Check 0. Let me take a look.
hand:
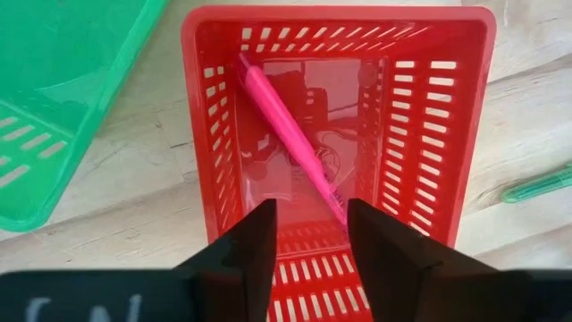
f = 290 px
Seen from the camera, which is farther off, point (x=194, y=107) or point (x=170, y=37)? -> point (x=170, y=37)
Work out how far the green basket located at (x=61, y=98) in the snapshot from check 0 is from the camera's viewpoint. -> 0.137 m
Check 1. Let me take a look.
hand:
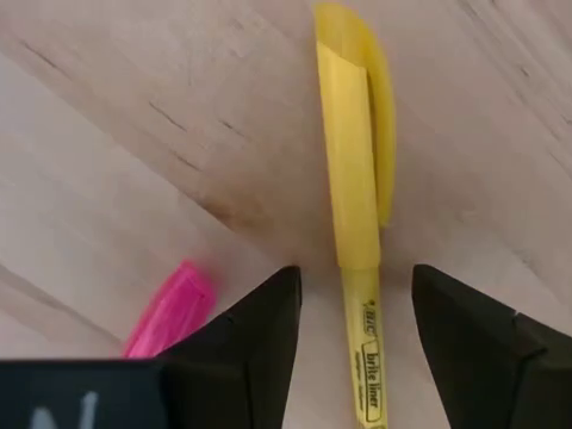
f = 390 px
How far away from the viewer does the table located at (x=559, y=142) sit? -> 0.094 m
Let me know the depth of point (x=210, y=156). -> 0.096 m
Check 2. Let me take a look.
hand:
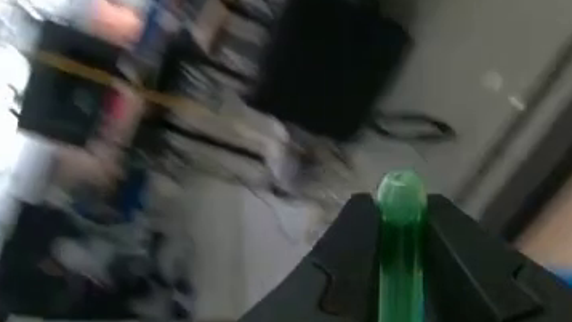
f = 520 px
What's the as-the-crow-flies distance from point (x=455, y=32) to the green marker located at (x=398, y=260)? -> 2.023 m
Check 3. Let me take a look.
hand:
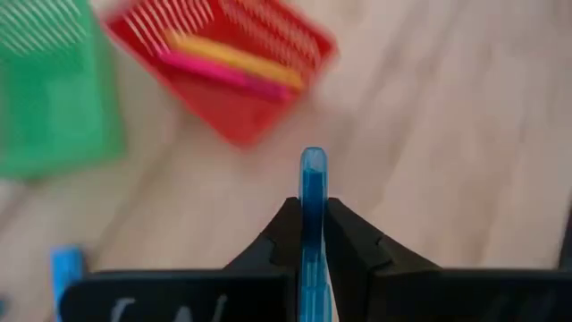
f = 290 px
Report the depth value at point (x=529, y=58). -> 0.294 m
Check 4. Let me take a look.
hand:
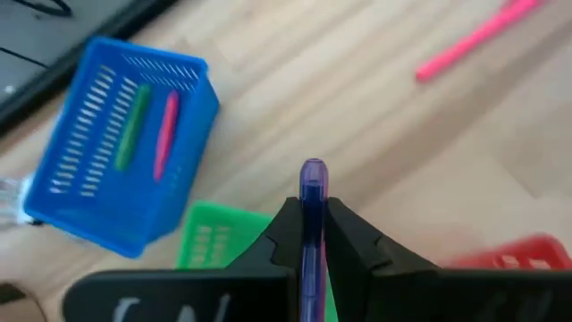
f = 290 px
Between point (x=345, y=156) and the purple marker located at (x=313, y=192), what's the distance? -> 0.144 m
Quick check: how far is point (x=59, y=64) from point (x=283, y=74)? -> 0.236 m
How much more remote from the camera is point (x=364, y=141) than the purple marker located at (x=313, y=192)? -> 0.137 m
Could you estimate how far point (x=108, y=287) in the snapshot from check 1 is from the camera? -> 0.105 m
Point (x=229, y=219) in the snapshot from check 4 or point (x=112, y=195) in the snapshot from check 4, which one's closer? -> point (x=229, y=219) in the snapshot from check 4
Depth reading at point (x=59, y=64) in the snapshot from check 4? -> 0.297 m
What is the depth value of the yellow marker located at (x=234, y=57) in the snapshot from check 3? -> 0.262 m
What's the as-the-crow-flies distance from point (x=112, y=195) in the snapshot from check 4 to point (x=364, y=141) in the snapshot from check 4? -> 0.236 m
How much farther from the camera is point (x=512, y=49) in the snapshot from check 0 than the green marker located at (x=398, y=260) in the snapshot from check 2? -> 0.077 m
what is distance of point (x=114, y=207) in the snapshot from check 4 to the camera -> 0.268 m
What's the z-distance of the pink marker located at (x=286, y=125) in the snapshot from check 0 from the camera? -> 0.145 m
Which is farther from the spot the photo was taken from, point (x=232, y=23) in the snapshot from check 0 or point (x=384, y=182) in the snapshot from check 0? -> point (x=384, y=182) in the snapshot from check 0
